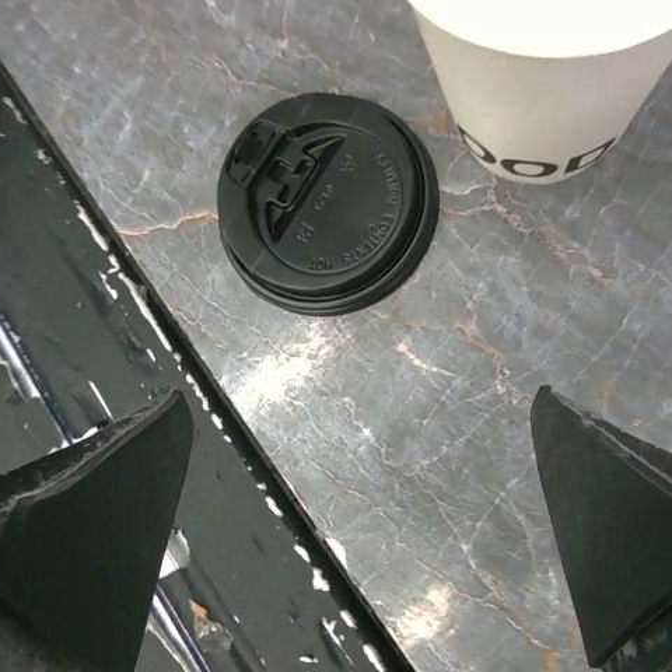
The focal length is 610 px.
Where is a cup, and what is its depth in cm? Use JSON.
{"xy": [549, 63], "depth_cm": 13.1}
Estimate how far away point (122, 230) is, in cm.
26.8
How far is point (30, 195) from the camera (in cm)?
28.0
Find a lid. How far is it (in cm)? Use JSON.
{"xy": [326, 188], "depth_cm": 23.3}
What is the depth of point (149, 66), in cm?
27.6
